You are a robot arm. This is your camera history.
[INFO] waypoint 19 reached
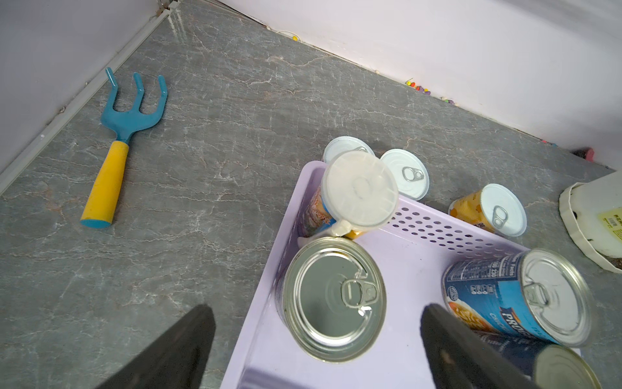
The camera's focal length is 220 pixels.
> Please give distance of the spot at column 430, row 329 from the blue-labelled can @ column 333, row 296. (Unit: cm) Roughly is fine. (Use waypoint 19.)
9 cm
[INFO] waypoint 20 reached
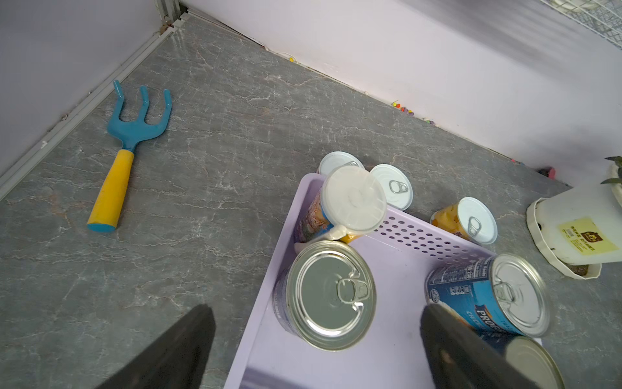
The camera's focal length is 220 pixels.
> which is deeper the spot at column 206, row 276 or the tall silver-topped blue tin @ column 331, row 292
The spot at column 206, row 276
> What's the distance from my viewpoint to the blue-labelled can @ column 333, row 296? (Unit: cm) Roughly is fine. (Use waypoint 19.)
16 cm
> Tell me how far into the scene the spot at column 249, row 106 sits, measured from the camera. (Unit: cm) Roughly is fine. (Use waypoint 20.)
40 cm
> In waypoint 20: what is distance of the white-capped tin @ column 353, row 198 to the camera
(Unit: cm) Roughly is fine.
20 cm
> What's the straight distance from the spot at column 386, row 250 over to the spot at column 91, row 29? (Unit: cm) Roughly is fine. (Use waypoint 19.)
56 cm
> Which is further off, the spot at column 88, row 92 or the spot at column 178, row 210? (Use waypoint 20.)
The spot at column 88, row 92
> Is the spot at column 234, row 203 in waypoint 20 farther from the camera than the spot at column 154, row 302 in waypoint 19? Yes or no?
Yes
